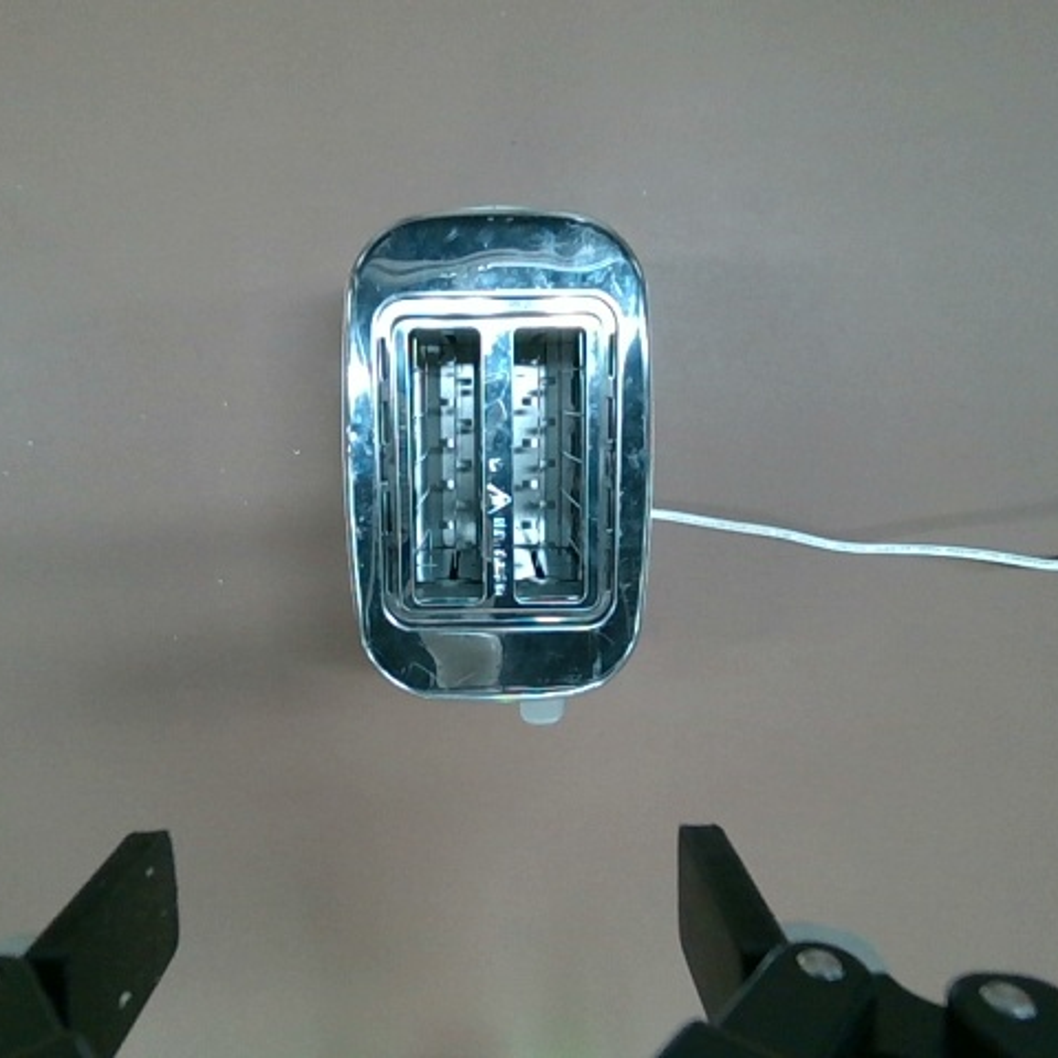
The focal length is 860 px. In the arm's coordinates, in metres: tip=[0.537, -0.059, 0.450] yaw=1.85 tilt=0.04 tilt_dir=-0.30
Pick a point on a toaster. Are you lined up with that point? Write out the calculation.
Toaster: at (499, 514)
Going straight down, the gripper lands at: (468, 566)
Error right in the picture ≈ 0.017 m
Error up in the picture ≈ 0.028 m
Picture right, in the arm's axes = (cos(yaw), sin(yaw)) = (cos(1.85), sin(1.85)) = (-0.276, 0.961)
Picture up, in the arm's axes = (-sin(yaw), cos(yaw)) = (-0.961, -0.276)
Move = error right · picture right + error up · picture up = 0.017 · (-0.276, 0.961) + 0.028 · (-0.961, -0.276) = (-0.032, 0.009) m
Goal = tip + move = (0.537, -0.059) + (-0.032, 0.009) = (0.505, -0.050) m
Length of the move = √((-0.032)² + 0.009²) = 0.033 m
Lined up (within 0.02 m)? 0.033 ≥ 0.02, so no
